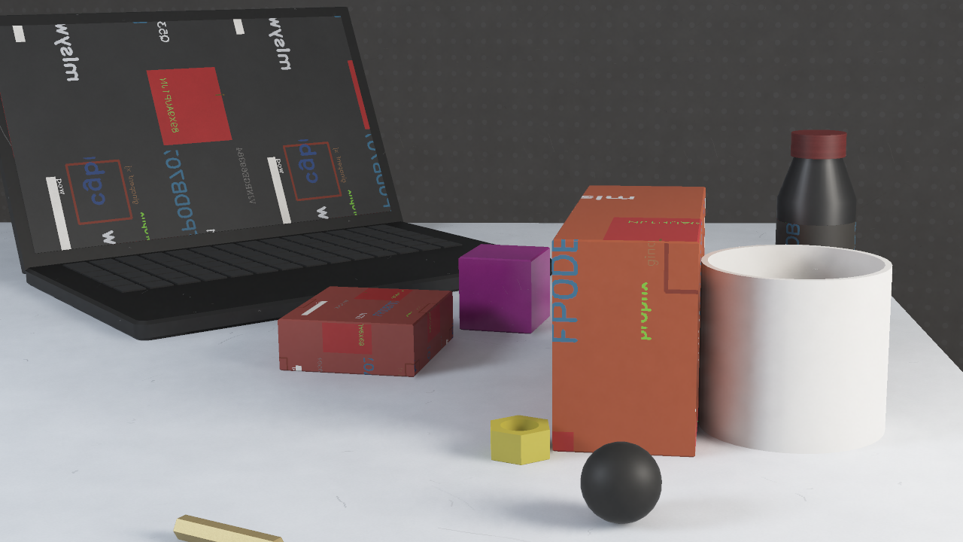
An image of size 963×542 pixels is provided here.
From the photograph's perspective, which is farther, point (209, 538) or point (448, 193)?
point (448, 193)

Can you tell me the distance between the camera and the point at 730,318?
0.639 meters

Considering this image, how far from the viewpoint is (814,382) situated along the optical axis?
62.8cm

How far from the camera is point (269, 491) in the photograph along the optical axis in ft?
1.958

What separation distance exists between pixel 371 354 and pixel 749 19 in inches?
93.43

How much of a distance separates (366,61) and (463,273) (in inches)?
98.71

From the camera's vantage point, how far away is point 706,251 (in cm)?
110.1

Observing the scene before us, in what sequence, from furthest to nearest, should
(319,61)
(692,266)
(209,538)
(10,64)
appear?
(319,61), (10,64), (692,266), (209,538)

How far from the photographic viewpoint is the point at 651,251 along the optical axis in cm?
61.6

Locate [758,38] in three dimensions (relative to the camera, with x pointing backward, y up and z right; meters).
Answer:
(-2.989, 0.482, 0.574)

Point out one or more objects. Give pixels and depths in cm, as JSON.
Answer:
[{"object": "laptop", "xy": [202, 167], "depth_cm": 109.8}, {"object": "block", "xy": [504, 288], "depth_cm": 85.1}]

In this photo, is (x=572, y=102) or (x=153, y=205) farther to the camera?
(x=572, y=102)

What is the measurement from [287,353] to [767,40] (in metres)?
2.372

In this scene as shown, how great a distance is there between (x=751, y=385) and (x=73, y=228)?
1.888ft

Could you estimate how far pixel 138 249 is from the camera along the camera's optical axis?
1054mm

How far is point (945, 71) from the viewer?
2.875 metres

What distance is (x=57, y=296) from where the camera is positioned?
0.955 m

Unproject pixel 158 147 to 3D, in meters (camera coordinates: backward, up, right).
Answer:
(-1.084, 0.092, -0.243)
